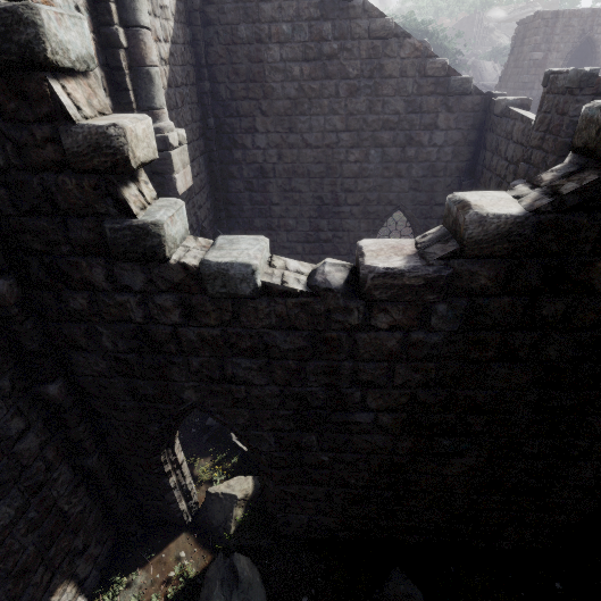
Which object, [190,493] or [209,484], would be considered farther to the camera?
[209,484]

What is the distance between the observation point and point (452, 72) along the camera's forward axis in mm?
10855

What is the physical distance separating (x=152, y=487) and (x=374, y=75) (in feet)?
39.8

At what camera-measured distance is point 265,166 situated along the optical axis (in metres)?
12.5

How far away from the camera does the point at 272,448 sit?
5724mm

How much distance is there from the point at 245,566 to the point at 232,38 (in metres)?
13.2

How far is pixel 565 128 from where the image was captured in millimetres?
6880

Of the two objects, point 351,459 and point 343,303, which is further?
point 351,459

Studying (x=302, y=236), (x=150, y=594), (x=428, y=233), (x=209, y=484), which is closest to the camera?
(x=428, y=233)

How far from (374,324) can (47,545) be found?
5856mm

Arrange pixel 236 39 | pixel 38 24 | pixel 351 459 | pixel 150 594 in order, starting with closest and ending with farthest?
pixel 38 24, pixel 351 459, pixel 150 594, pixel 236 39

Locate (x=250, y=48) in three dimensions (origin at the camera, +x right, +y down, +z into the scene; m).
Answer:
(-1.49, -7.46, 10.86)

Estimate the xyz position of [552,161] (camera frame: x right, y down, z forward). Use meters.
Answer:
(4.88, -2.68, 7.22)

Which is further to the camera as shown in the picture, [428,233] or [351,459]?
[351,459]

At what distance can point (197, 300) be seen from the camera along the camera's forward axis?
174 inches

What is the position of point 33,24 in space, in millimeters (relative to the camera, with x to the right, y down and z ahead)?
(-2300, -2375, 3116)

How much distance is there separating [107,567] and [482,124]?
14.9m

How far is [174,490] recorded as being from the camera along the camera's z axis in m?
6.76

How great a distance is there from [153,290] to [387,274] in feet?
9.11

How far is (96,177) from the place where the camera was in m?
3.77

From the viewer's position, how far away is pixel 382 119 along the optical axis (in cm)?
1155

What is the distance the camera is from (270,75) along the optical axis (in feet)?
36.6

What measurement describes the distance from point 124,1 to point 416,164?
899 cm
